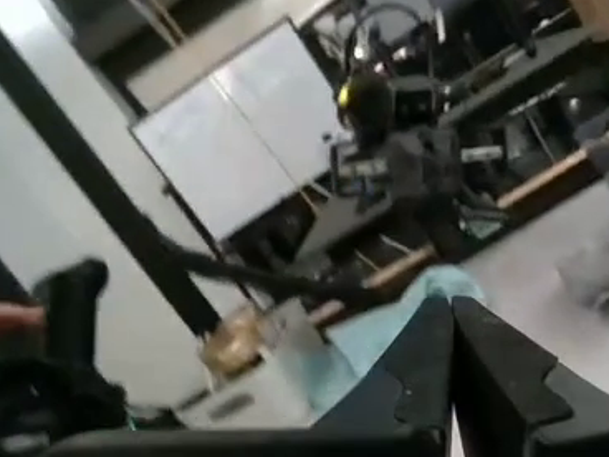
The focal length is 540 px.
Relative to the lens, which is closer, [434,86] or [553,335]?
[553,335]

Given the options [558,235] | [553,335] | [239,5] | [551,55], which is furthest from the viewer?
[239,5]

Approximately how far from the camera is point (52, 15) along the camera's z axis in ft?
12.00

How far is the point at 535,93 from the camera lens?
1053 millimetres

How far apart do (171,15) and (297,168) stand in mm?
1244

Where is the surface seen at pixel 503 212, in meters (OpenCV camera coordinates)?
(0.280, -0.022, 0.723)

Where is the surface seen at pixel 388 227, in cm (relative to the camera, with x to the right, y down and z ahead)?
(17.8, -0.1, 112.1)

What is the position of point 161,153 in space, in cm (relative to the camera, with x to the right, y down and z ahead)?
(-89.3, -48.2, 367.0)

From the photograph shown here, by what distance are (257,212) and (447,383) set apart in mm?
3610

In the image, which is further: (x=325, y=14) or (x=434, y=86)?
(x=325, y=14)

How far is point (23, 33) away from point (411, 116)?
12.341 ft

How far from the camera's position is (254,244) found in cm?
373.3

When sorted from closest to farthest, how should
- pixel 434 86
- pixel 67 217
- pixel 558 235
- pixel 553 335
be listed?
1. pixel 553 335
2. pixel 434 86
3. pixel 558 235
4. pixel 67 217

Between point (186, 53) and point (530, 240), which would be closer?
point (530, 240)

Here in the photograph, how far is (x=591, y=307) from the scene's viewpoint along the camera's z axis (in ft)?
1.42

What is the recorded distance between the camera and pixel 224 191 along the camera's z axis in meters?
3.66

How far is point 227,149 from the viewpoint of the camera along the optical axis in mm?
3615

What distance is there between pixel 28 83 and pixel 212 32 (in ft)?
10.10

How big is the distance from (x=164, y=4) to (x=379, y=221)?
2981 millimetres

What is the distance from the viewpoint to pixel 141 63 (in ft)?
12.13

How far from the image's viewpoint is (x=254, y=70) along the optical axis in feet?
11.59

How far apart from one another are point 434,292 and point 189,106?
3.28 meters

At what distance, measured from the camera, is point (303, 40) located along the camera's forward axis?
3508 mm
